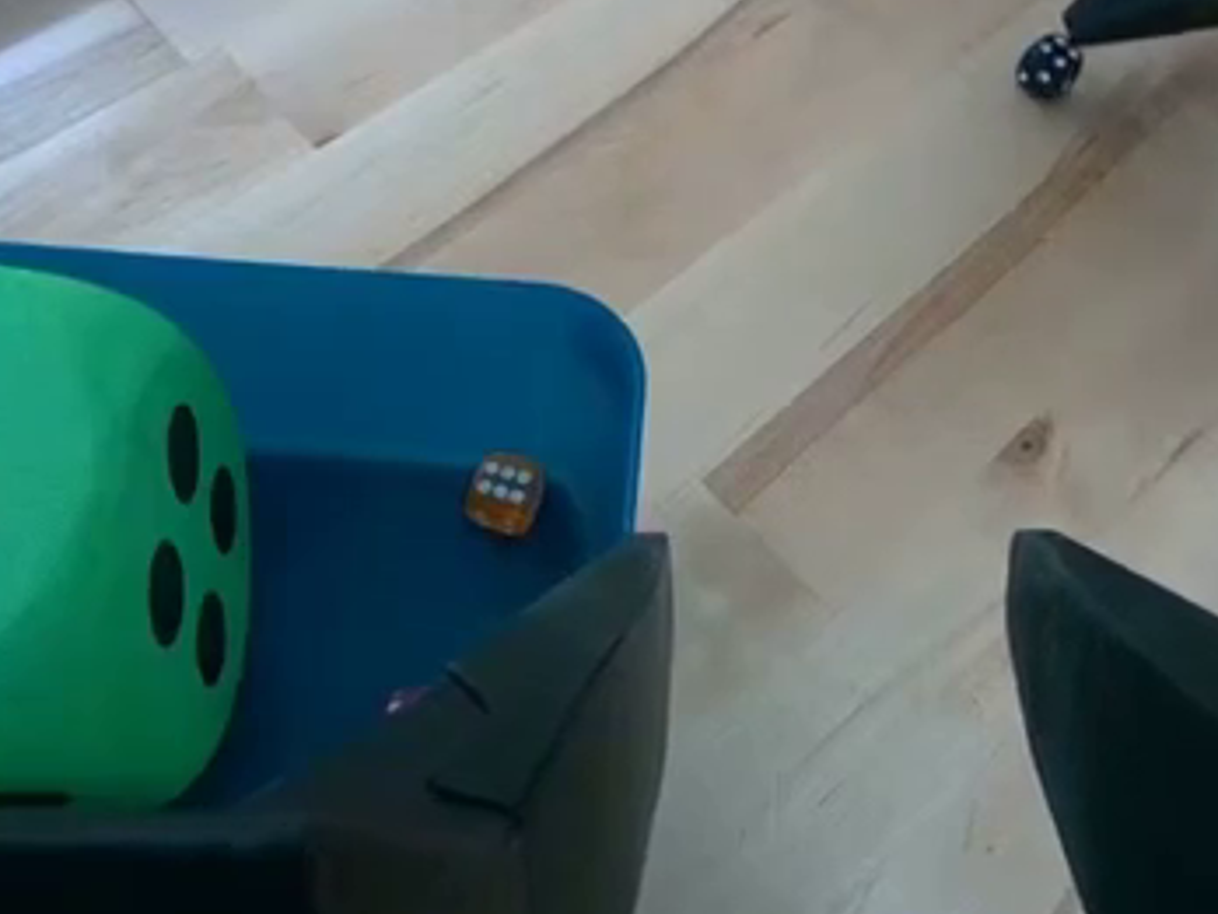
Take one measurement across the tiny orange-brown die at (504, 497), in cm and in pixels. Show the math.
Real size ≈ 1.9 cm
Endpoints: (497, 537), (513, 454)
Size in pixels = sqrt((513 - 497)^2 + (537 - 454)^2) = 85 px
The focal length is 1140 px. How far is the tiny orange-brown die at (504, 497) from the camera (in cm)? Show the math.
Distance = focal length * real size / size in pixels = 1140 * 1.9 / 85 = 25.5 cm
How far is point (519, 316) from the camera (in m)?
0.210
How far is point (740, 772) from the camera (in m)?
0.238
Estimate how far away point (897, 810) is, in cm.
23.8
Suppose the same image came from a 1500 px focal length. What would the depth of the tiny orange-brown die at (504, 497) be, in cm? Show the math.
Distance = focal length * real size / size in pixels = 1500 * 1.9 / 85 = 33.5 cm
